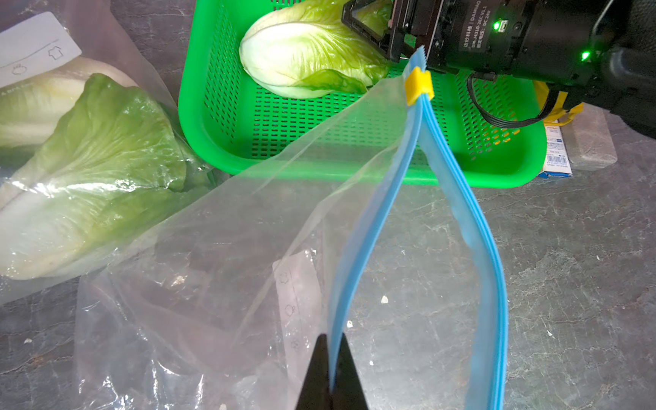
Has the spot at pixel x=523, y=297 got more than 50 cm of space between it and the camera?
No.
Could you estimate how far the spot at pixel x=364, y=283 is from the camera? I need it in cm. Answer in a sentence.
The range from the camera to the spot at pixel x=364, y=283 is 30.3 cm.
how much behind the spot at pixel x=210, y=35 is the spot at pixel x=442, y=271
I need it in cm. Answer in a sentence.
Along the optical axis, the spot at pixel x=442, y=271 lies beyond the spot at pixel x=210, y=35 by 6.7 cm.
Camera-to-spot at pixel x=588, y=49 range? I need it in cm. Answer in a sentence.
Along the camera's viewing axis, the spot at pixel x=588, y=49 is 16.1 cm out.
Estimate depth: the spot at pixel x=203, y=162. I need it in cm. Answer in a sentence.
The photo places the spot at pixel x=203, y=162 at a depth of 22.1 cm.
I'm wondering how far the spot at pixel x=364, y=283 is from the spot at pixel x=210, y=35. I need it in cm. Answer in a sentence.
The distance from the spot at pixel x=210, y=35 to the spot at pixel x=364, y=283 is 29.7 cm.
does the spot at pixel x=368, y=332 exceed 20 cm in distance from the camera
Yes.
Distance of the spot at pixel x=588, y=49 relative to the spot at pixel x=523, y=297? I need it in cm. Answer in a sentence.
Between the spot at pixel x=523, y=297 and the spot at pixel x=588, y=49, the distance is 27.9 cm.
